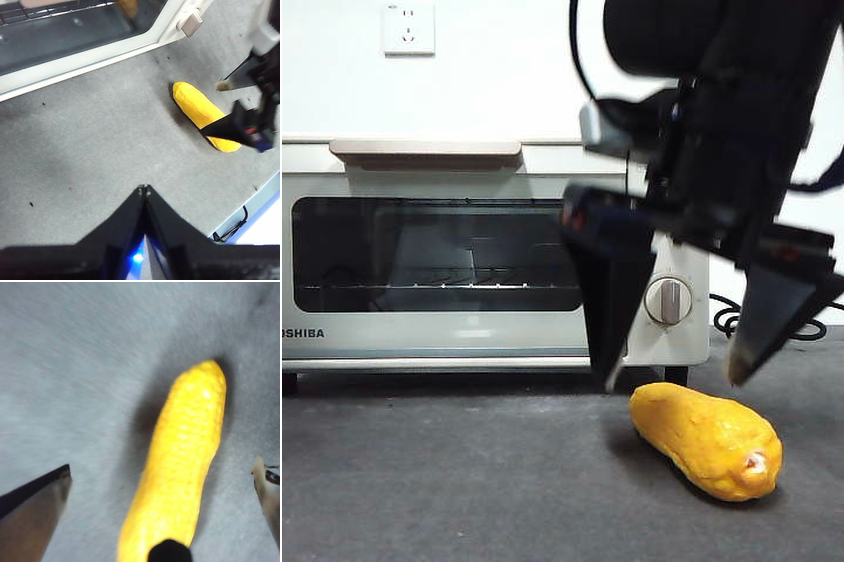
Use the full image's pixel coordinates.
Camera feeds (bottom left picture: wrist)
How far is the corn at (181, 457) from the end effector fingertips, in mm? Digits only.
13

